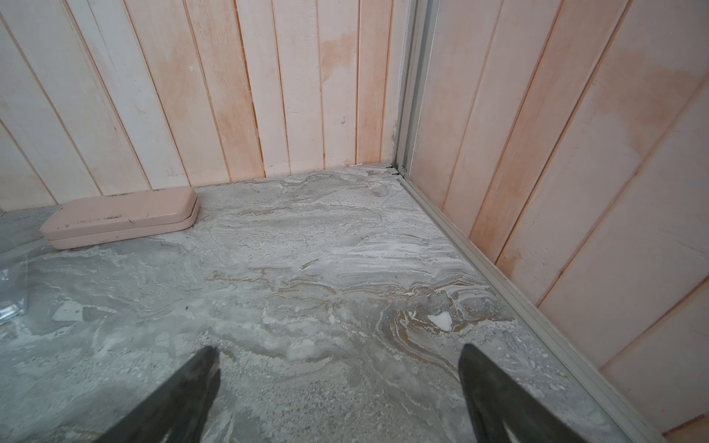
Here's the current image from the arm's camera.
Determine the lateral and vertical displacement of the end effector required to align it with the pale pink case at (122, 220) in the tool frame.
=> left: 27.7 cm, then down: 5.3 cm
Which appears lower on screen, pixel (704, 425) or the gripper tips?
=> pixel (704, 425)
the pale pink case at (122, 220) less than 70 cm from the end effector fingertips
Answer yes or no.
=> yes
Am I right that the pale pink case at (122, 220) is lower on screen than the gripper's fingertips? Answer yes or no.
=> no
